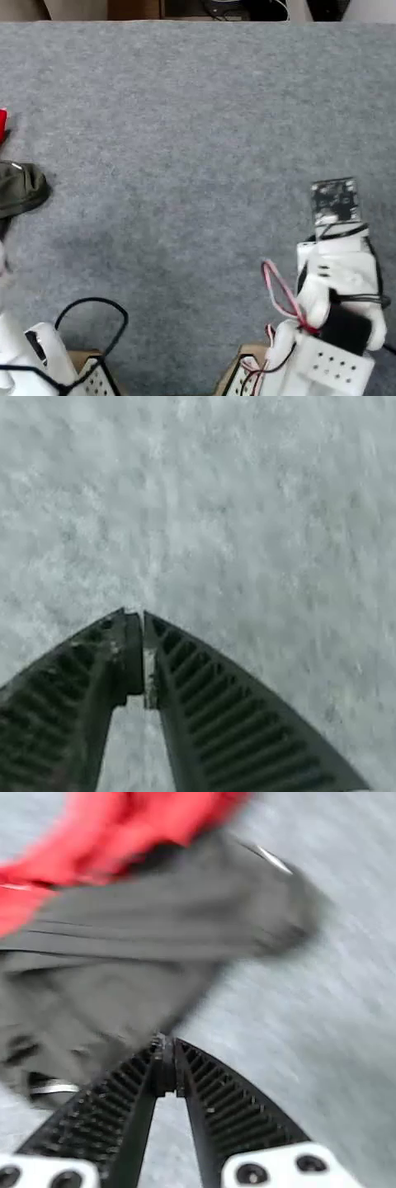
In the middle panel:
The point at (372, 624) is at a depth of 0.228 meters.
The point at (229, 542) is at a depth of 0.220 meters.
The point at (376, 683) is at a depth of 0.224 meters.
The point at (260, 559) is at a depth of 0.221 meters.
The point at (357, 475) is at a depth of 0.238 meters.
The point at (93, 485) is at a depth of 0.210 meters.
